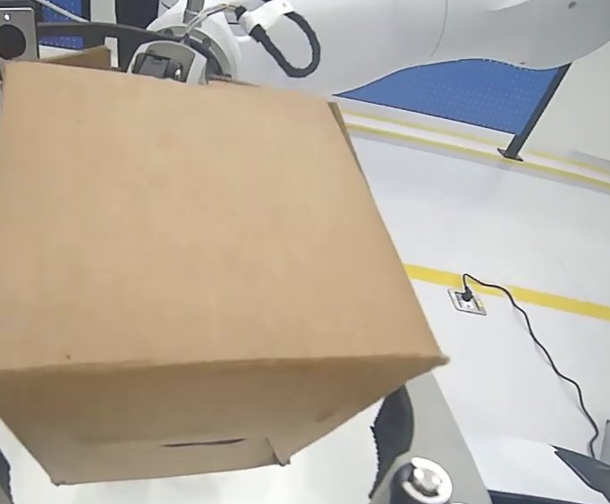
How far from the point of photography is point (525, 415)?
141.5cm

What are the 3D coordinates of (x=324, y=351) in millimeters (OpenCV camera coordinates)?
(3, 17, 74)

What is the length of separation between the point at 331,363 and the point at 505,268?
7.334ft

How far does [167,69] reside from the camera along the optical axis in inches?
8.88

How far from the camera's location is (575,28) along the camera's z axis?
40.7 cm

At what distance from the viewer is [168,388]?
0.231 ft

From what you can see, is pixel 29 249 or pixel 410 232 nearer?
pixel 29 249

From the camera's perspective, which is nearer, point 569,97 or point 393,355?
point 393,355

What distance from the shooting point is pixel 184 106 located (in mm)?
103

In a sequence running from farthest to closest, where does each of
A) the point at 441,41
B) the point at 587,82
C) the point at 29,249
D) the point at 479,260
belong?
the point at 587,82
the point at 479,260
the point at 441,41
the point at 29,249

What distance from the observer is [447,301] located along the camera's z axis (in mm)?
1810

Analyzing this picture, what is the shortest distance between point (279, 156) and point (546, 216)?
9.595 feet

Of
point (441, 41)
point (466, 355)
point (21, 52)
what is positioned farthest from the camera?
point (466, 355)

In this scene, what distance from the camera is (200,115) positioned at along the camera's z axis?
10.3 centimetres

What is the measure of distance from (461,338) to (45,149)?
170.1cm

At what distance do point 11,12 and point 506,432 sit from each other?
1.495m

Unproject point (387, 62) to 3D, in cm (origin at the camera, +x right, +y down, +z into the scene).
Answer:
(6.0, -14.3, 38.4)

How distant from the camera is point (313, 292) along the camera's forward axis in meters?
0.081

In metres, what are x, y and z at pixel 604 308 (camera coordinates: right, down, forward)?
(1.232, 0.245, 2.071)

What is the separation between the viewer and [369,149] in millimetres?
2938

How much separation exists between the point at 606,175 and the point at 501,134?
0.804m

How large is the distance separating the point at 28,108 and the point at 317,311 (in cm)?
7.6

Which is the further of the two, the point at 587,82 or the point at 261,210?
the point at 587,82
